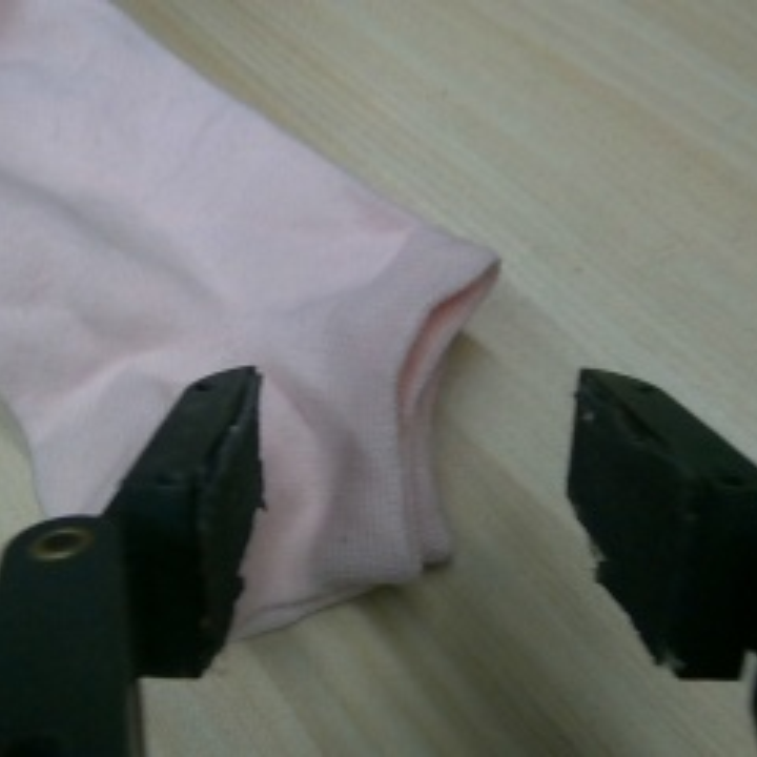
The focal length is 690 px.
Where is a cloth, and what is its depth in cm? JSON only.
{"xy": [140, 247], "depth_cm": 14.4}
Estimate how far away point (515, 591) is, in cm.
12.2
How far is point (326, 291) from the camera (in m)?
0.135
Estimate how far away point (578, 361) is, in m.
0.135
